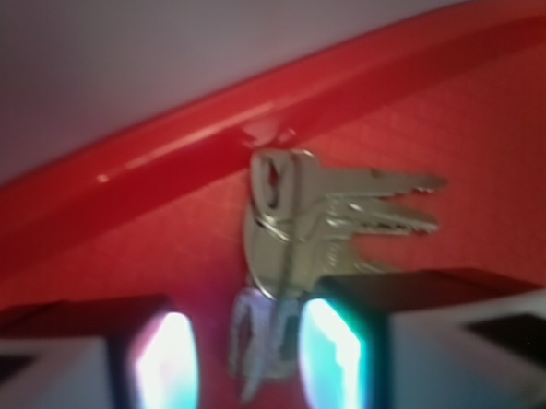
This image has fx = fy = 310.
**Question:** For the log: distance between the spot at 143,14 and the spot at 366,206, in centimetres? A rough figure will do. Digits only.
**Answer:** 9

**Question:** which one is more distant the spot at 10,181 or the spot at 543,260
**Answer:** spot at 543,260

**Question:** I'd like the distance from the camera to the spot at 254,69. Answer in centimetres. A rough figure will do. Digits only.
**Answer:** 10

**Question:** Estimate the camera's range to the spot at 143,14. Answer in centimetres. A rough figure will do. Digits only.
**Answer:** 9

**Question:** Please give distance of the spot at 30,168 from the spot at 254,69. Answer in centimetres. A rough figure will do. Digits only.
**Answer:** 7

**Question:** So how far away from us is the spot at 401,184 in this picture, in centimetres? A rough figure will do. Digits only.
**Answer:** 9

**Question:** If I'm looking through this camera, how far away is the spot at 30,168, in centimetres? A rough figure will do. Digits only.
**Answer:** 8

